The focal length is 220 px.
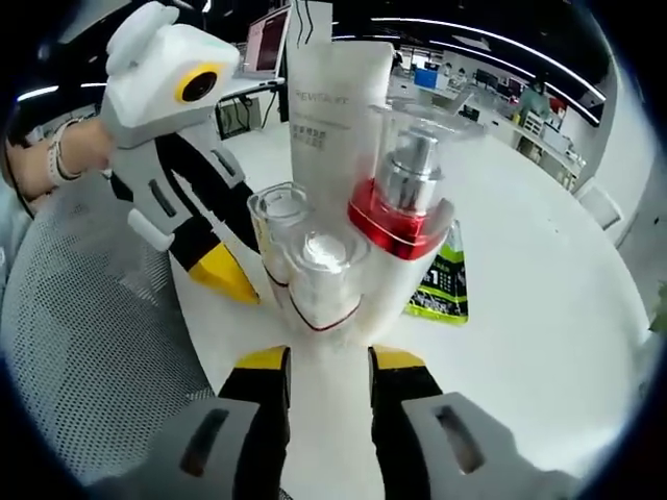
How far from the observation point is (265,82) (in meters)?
0.421

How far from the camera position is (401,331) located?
6.82 inches

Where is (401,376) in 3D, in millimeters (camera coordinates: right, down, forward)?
(28, 51, 74)

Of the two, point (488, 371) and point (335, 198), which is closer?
point (335, 198)

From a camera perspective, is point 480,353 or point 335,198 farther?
point 480,353

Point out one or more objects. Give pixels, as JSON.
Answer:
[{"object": "white mesh basket", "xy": [94, 354]}]

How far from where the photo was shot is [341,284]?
81 millimetres

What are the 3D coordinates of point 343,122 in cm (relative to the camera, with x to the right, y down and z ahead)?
(0.5, -5.1, 7.7)

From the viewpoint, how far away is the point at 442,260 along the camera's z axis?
0.220m

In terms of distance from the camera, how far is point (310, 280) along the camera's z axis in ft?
0.257

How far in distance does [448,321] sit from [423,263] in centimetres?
13.4

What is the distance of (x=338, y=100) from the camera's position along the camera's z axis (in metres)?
0.073

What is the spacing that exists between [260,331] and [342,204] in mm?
133

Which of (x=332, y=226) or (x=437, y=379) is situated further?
(x=437, y=379)

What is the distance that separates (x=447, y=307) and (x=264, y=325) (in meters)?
0.169

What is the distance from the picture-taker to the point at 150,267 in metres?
0.204

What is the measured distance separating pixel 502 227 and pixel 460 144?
36.9 centimetres

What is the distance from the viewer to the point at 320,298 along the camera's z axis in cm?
8.4
